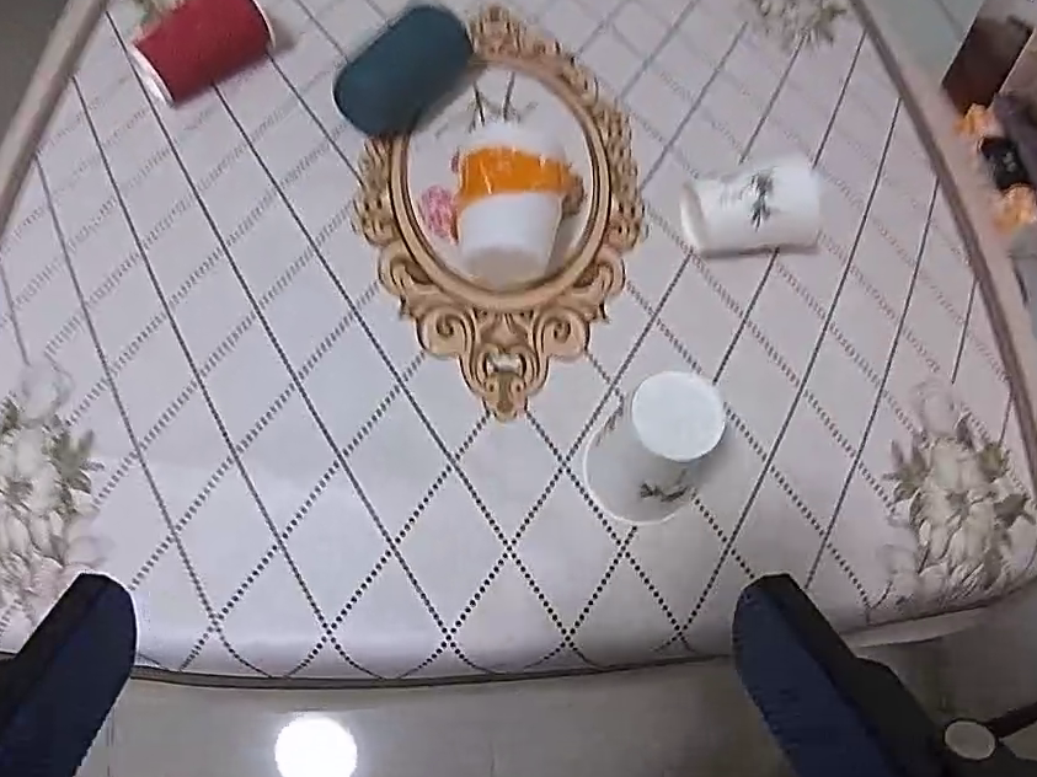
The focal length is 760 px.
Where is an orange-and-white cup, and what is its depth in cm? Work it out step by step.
Position in the image: (511, 172)
Edge pixels: (516, 123), (516, 288)
Apparent size = 288 - 123 = 165 px
True size ≈ 11.4 cm
Distance from the camera = focal length * true size / apparent size = 760 * 11.4 / 165 = 52.5 cm
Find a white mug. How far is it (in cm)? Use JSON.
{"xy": [661, 439], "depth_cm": 37.8}
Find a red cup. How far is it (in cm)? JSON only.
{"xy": [210, 35], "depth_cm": 58.8}
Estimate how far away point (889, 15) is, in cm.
69.2
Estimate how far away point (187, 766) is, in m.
1.031
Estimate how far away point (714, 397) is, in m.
0.387
